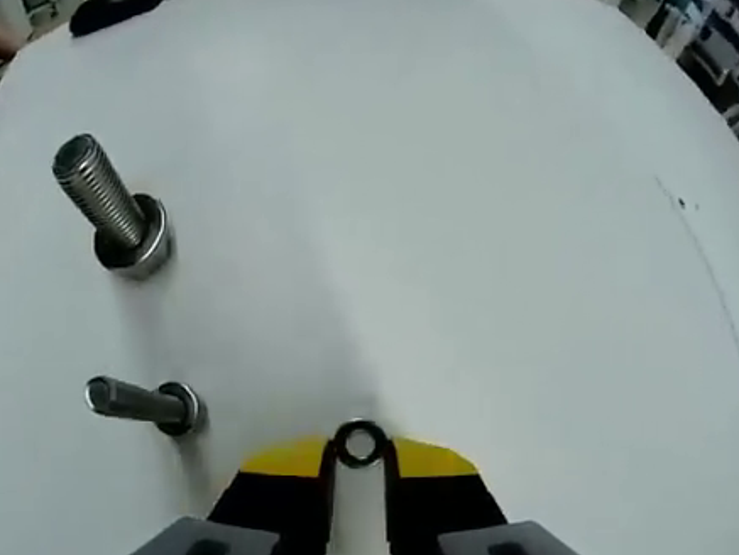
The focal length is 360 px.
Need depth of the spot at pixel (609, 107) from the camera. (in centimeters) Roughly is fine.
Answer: 25 cm.
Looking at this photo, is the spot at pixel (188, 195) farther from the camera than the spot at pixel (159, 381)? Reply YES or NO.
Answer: YES.
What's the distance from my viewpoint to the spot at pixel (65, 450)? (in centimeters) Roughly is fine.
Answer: 9 cm.
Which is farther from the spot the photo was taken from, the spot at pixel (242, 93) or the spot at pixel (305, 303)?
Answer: The spot at pixel (242, 93).
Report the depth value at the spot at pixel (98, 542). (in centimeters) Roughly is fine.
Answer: 8 cm.
